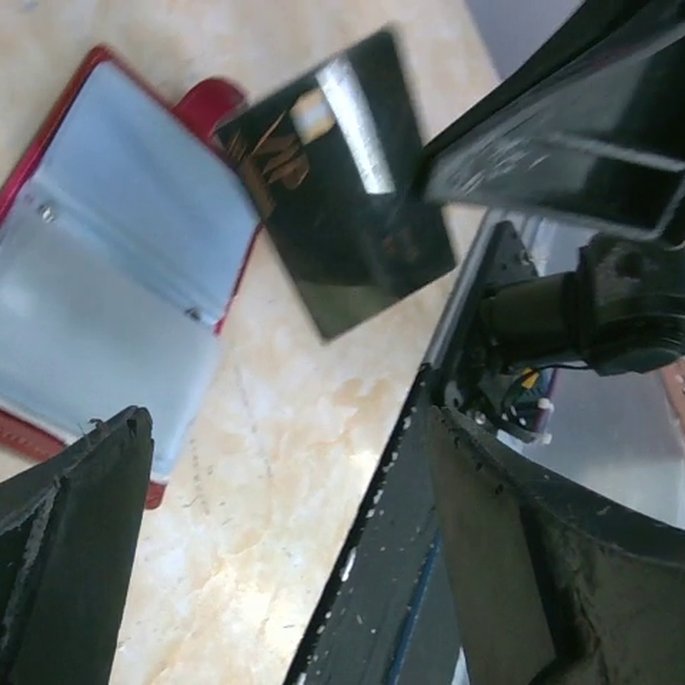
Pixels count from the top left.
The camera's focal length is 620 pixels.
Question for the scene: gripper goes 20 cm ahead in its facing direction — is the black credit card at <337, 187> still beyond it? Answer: No.
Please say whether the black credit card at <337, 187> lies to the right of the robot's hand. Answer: Yes.
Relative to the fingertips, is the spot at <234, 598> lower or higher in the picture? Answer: Lower.
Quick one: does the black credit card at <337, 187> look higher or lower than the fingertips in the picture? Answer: Higher.
